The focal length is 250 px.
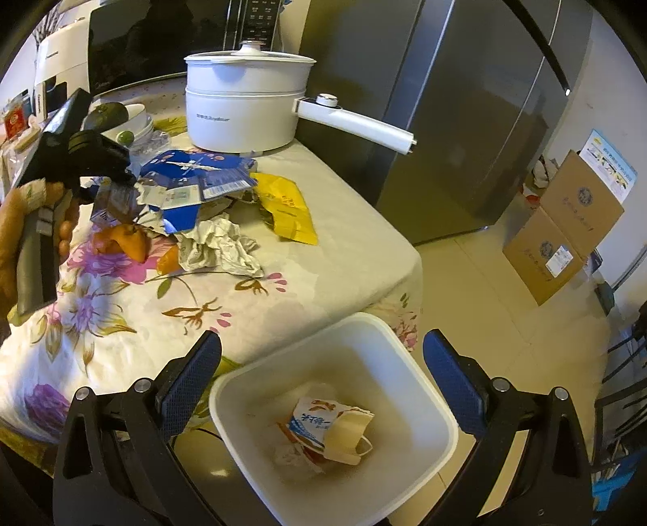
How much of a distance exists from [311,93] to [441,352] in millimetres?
781

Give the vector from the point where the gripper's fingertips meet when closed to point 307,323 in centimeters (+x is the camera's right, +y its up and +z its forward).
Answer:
(-1.5, -1.7, 9.6)

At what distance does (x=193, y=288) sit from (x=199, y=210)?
77 millimetres

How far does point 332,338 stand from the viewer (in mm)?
299

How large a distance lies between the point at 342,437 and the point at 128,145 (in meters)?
0.60

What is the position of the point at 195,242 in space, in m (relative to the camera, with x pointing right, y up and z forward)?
(-0.112, 0.019, 0.198)

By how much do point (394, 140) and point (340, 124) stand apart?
0.298 feet

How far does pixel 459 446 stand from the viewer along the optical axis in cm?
42.0

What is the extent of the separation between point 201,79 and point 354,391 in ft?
1.81

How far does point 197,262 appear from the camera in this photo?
209mm

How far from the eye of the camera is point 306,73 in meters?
0.33

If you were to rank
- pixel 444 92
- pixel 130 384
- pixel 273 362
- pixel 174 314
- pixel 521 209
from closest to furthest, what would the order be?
pixel 130 384 → pixel 174 314 → pixel 273 362 → pixel 444 92 → pixel 521 209

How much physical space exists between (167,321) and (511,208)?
1.86m

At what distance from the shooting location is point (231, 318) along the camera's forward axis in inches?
8.19

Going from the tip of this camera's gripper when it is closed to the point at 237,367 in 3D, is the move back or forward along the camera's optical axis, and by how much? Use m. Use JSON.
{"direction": "forward", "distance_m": 0.073}

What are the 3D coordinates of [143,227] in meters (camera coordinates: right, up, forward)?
(-0.206, 0.042, 0.229)

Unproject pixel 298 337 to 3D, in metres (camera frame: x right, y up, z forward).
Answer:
(-0.023, -0.068, 0.226)

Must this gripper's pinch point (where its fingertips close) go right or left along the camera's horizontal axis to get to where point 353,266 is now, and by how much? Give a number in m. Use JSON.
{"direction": "right", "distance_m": 0.033}

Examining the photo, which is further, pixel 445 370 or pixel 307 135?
pixel 307 135

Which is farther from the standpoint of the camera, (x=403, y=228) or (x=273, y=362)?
(x=403, y=228)

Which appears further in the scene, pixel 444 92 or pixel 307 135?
pixel 307 135

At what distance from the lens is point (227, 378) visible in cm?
20.6

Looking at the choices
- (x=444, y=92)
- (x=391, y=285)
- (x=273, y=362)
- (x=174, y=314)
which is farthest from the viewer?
(x=444, y=92)

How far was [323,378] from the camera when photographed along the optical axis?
387 mm

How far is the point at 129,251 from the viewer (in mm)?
204

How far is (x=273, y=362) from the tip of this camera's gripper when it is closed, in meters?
0.14

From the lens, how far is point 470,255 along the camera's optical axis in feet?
2.81
